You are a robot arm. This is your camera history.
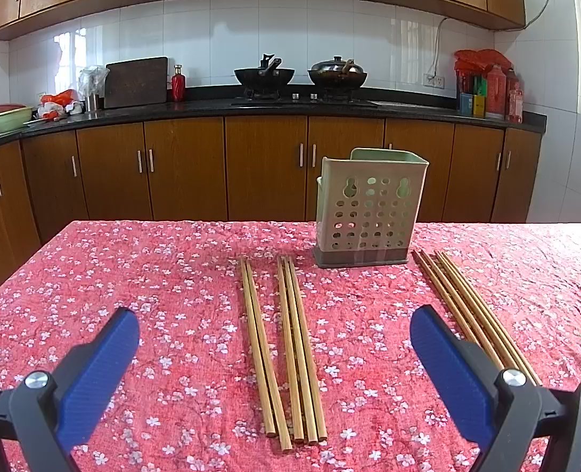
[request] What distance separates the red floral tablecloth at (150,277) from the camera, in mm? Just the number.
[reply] 379
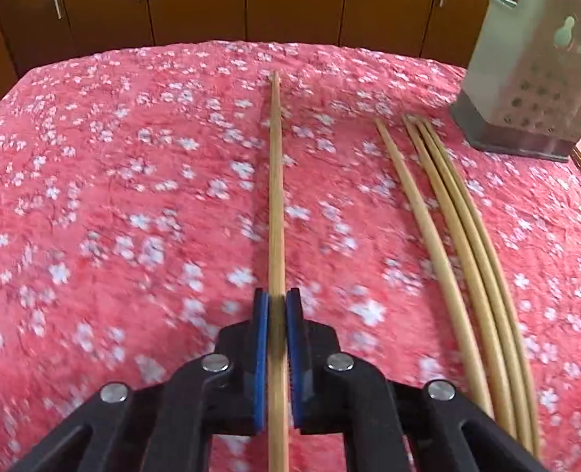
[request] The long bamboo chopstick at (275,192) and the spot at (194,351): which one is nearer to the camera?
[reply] spot at (194,351)
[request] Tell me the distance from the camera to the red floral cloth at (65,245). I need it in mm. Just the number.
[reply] 137
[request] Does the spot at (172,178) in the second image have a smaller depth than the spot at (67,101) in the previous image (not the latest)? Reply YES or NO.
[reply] YES.
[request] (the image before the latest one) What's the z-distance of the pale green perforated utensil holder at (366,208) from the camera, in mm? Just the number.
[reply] 390
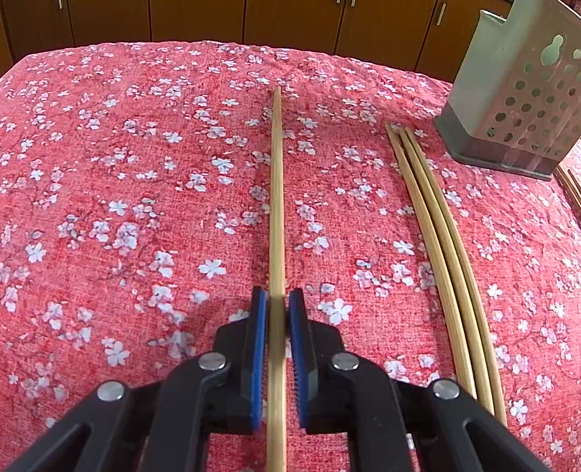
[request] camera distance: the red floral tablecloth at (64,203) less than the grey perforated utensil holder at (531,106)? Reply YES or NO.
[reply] YES.
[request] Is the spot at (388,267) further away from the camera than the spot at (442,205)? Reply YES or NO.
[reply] NO.
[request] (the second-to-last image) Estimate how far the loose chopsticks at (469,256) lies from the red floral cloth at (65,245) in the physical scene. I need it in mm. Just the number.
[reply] 203
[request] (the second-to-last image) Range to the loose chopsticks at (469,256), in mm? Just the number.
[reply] 146
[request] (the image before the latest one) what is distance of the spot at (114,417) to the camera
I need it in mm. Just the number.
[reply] 51
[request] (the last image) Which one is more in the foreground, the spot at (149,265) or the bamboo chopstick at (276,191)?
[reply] spot at (149,265)
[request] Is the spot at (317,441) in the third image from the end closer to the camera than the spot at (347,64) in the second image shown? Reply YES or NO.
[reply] YES.
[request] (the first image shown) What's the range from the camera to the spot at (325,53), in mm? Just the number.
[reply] 1778
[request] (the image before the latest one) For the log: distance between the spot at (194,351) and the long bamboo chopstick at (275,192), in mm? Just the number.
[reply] 84
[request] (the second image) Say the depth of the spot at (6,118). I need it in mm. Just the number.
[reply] 200
